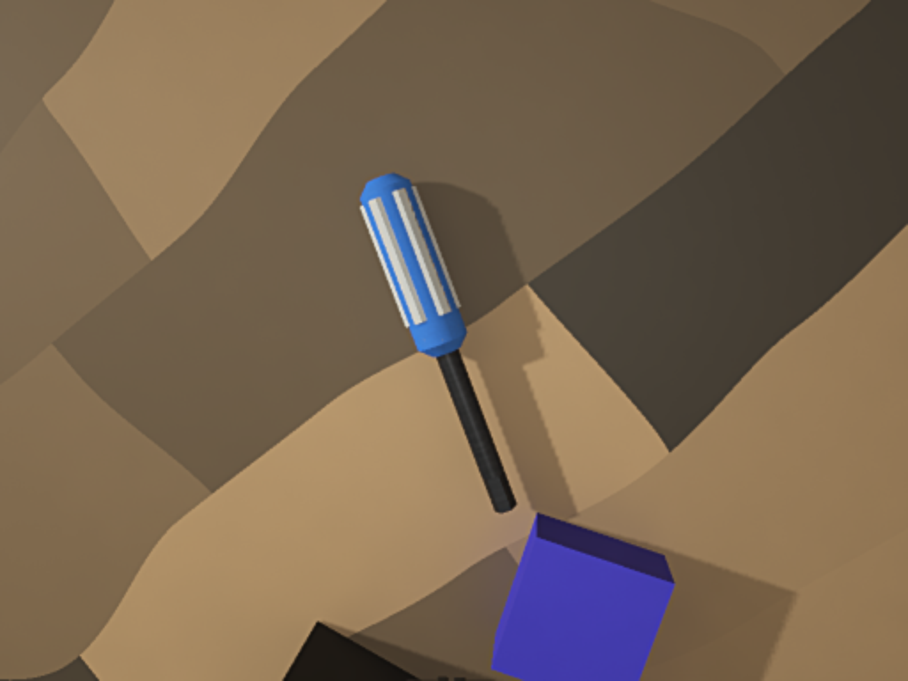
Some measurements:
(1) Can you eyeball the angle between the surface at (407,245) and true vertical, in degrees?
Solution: 83
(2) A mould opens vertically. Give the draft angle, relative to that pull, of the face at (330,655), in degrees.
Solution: 0
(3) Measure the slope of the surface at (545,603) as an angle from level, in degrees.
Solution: 0
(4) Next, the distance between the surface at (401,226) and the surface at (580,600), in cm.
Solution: 11
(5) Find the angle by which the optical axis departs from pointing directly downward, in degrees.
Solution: 10
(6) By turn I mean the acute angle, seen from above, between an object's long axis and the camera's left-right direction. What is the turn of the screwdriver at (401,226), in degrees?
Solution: 69
